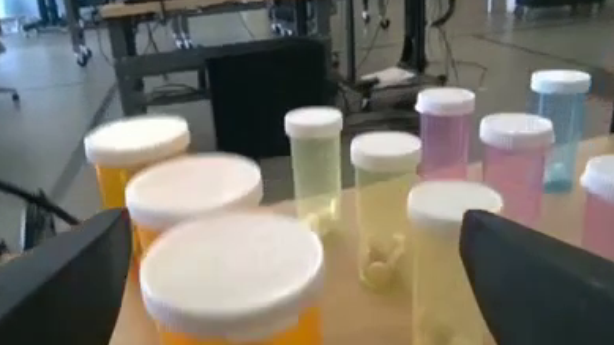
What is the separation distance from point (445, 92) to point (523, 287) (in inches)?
7.66

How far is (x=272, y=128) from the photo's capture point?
2613mm

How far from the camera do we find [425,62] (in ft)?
11.516

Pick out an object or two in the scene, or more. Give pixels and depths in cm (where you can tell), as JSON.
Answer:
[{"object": "yellow-green bottles", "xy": [449, 271], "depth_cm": 16.6}, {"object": "blue bottles", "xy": [561, 112]}]

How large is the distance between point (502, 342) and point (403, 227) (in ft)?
0.378

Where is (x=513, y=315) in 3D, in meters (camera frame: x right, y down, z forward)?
(0.036, 0.025, 0.095)

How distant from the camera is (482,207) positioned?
0.531ft

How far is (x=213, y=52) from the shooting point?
2478 mm

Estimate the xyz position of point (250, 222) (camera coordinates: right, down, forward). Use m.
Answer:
(-0.017, 0.015, 0.151)

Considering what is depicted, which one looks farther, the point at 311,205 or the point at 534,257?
the point at 311,205

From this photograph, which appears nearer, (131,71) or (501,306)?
(501,306)

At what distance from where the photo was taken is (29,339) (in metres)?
0.065

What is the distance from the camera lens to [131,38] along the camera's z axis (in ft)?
9.510

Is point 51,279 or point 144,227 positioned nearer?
point 51,279

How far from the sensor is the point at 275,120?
260.2 cm

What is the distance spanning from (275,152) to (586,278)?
260.2cm

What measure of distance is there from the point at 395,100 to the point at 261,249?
3.151 meters

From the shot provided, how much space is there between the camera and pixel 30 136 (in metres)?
3.099
